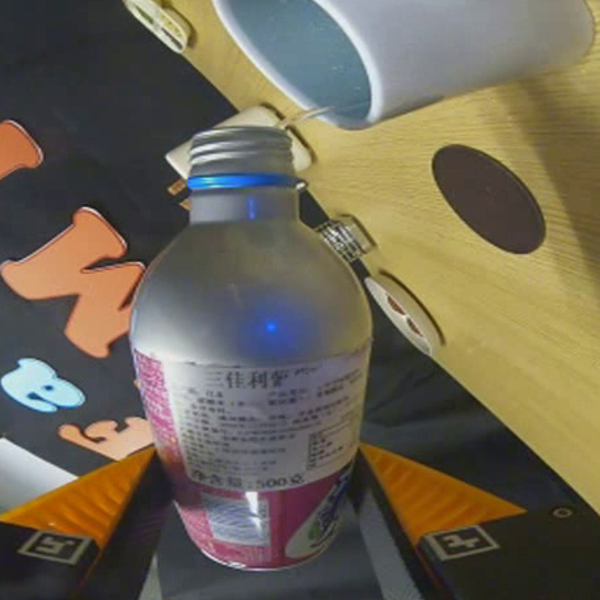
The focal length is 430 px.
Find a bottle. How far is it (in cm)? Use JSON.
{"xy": [250, 350], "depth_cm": 8.9}
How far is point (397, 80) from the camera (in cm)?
6.9
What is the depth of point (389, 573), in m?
0.08
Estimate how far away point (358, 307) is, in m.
0.10
